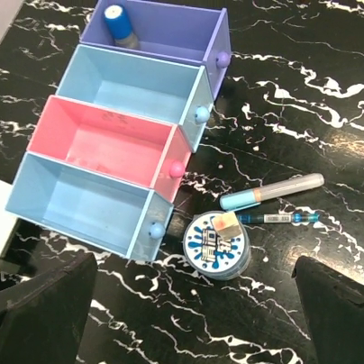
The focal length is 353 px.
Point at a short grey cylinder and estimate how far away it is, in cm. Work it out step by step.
Position in the image: (120, 25)
Edges: (110, 32), (131, 23)
Span in the image = √((131 - 110)² + (32 - 23)²) = 23 px
Real span ≈ 2.9 cm
Distance from the camera = focal length × real span / span in the image = 353 × 2.9 / 23 = 44.5 cm
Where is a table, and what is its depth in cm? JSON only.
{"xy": [361, 117], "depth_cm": 41.8}
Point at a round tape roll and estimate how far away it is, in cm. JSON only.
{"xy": [215, 248], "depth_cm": 34.2}
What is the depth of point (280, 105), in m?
0.440
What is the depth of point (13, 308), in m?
0.088
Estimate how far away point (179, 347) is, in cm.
39.4
